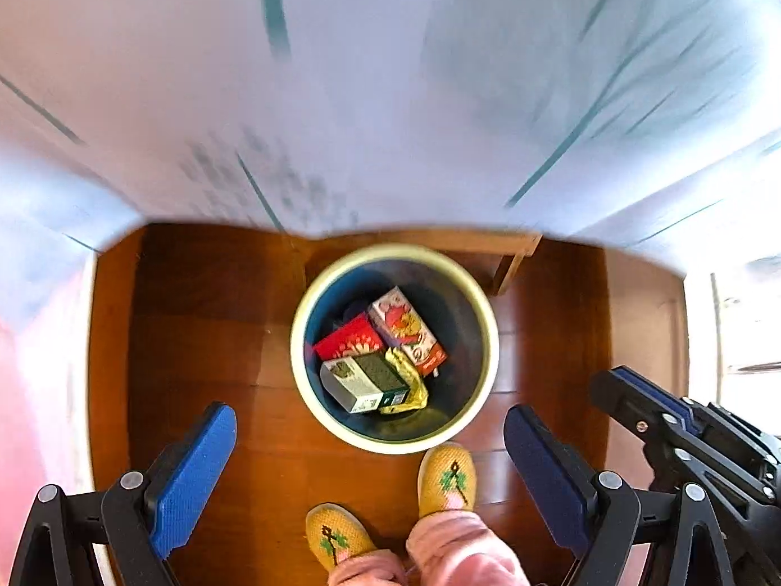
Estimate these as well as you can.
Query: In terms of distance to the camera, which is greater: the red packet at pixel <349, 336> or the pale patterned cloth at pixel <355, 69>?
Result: the red packet
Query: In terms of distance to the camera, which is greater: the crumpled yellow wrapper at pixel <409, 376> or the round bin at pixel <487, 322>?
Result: the crumpled yellow wrapper
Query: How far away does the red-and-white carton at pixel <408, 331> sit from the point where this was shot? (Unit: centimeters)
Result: approximately 47.5 cm
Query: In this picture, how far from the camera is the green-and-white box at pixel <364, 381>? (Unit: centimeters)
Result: approximately 43.3 cm
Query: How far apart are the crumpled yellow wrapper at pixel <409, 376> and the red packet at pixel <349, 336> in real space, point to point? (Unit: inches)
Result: approximately 3.9 in
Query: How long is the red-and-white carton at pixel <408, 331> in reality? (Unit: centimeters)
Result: approximately 12.9 cm
